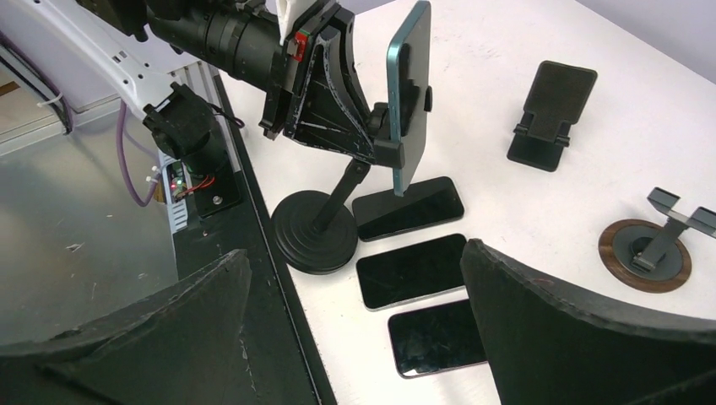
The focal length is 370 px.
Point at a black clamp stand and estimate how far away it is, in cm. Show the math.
Position in the image: (562, 83)
Edge pixels: (530, 166), (570, 65)
Apparent size = √((570 − 530)² + (166 − 65)²) = 109 px
Actual size ≈ 13.8 cm
Distance from the camera = focal length × actual size / apparent size = 370 × 13.8 / 109 = 46.8 cm
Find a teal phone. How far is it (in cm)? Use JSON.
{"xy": [409, 50], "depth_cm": 25.4}
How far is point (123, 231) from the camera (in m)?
0.566
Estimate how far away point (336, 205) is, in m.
0.420
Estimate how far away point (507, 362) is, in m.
0.081
